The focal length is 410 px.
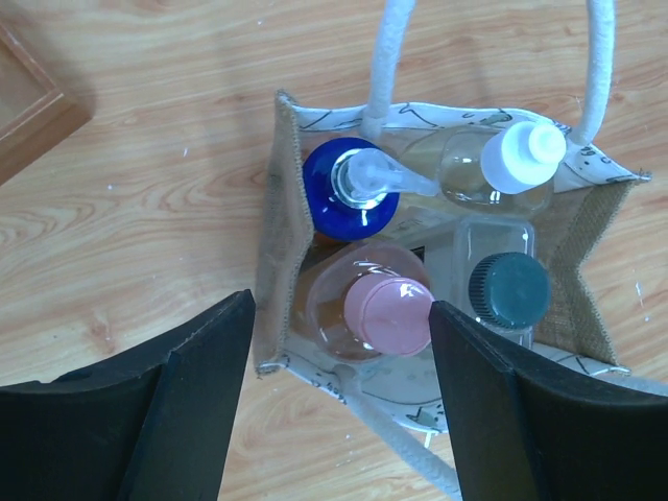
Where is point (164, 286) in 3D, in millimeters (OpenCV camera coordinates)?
(-142, 26, 326)

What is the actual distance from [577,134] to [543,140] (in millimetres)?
58

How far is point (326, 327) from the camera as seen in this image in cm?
18.3

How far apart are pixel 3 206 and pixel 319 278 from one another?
0.907 feet

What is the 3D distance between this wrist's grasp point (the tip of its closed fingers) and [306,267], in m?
0.063

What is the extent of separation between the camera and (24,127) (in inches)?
10.57

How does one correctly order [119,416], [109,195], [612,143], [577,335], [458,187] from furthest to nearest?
[612,143] → [109,195] → [577,335] → [458,187] → [119,416]

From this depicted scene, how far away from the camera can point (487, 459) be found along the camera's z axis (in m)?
0.086

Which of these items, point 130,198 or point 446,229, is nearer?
point 446,229

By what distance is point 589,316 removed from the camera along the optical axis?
227mm

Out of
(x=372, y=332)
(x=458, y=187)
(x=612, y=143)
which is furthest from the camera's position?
(x=612, y=143)

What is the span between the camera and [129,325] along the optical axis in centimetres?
32.2

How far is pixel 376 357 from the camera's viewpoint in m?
0.194

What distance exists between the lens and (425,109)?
20.6cm

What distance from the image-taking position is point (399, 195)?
0.715ft

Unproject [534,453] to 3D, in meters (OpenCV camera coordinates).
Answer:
(0.032, 0.032, 0.066)

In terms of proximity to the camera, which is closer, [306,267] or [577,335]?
[306,267]

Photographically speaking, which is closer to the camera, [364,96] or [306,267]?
[306,267]

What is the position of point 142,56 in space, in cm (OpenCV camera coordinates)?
(-15.8, -15.8, 32.2)

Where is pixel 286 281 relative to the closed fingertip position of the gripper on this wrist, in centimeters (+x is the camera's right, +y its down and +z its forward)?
(-2.5, -0.6, 4.6)

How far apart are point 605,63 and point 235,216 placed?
0.264 meters

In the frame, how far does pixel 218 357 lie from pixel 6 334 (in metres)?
0.297

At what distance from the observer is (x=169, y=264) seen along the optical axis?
32.7 cm

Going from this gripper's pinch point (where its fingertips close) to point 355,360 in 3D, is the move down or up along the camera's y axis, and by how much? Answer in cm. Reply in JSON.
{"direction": "down", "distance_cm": 3.1}

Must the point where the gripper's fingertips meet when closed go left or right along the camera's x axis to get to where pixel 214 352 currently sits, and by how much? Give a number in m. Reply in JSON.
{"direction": "left", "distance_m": 0.032}

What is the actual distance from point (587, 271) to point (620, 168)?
0.205 meters

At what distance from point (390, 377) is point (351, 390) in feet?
0.142
